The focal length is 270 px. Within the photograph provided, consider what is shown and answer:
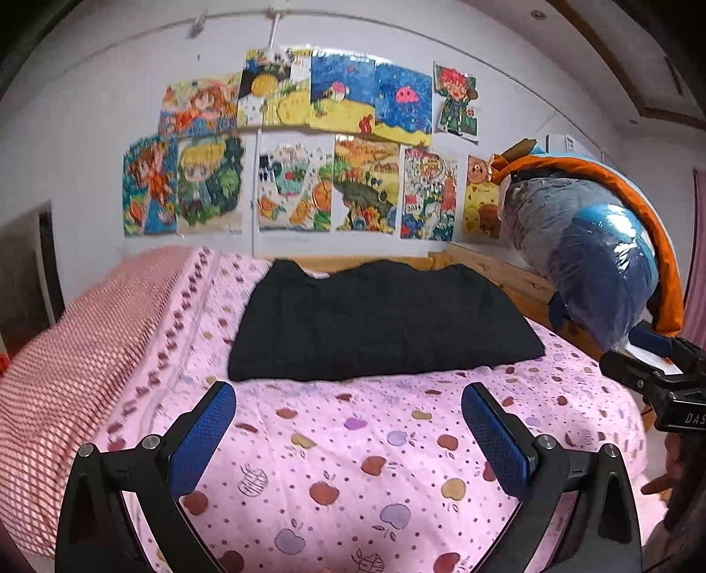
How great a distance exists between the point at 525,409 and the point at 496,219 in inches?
44.85

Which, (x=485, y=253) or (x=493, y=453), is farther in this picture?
(x=485, y=253)

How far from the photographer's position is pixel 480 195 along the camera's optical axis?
3.457 feet

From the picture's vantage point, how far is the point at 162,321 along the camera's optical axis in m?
0.379

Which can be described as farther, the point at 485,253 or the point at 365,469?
the point at 485,253

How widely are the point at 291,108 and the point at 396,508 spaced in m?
1.036

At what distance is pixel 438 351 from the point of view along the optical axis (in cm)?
39.1

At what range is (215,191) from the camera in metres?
0.797

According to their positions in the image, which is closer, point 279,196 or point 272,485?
point 272,485

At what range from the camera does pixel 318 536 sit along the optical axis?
0.381 feet

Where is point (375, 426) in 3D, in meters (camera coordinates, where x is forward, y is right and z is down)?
(0.220, 0.023, 0.106)

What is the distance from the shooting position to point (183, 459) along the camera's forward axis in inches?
2.39

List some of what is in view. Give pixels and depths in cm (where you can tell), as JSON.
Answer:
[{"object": "pink apple-print sheet", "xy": [353, 462], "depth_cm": 17.8}, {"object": "red checked pillow", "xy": [80, 326]}, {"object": "black garment", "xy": [379, 321], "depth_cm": 41.2}]

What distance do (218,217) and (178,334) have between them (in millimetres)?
591

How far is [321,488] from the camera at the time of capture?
149mm

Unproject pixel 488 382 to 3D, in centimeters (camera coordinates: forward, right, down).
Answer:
(32.1, 18.9, 10.5)

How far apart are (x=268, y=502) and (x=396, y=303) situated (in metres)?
0.361

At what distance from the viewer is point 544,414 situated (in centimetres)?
23.3
